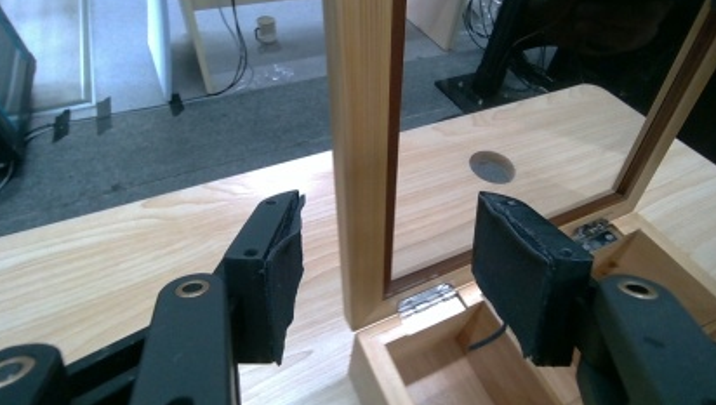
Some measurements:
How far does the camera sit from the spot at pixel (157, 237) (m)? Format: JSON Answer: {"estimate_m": 0.320}
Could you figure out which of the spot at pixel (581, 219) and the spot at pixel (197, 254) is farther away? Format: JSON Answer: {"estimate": "spot at pixel (197, 254)"}
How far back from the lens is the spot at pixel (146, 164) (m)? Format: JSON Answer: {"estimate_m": 1.256}
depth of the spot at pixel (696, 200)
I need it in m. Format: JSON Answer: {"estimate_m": 0.393}
